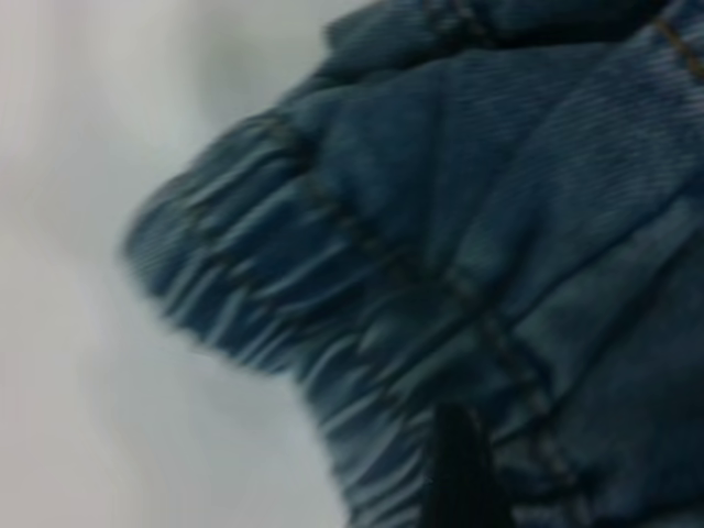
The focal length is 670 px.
What's the z-distance of the surface at (257, 40) from the camera, in inches? Roughly is fine. Just the number.
8
In three-dimensional space, how far apart are the surface at (184, 453) and the surface at (109, 124), in inches? Roughly is fine. Just the number.
6
Is the surface at (109, 124) nearer the camera than the surface at (18, 219), or is it the reverse?
surface at (109, 124)
Where along the depth axis is the surface at (85, 340), counting from the camera, in inches? Roughly is fine. Just the number.
12
Between the surface at (18, 219) and the surface at (194, 449), how far is it, in inches? Roughly is fine. Just the number.
5
Find the depth of the surface at (184, 453). I need it in inches. Roughly is fine. Just the number.
12
How far is the surface at (194, 449) from where the picture was taken, in inches? Roughly is fine. Just the number.
12
what is distance of the surface at (246, 378) to the camera
I need it in inches. Roughly is fine. Just the number.
11
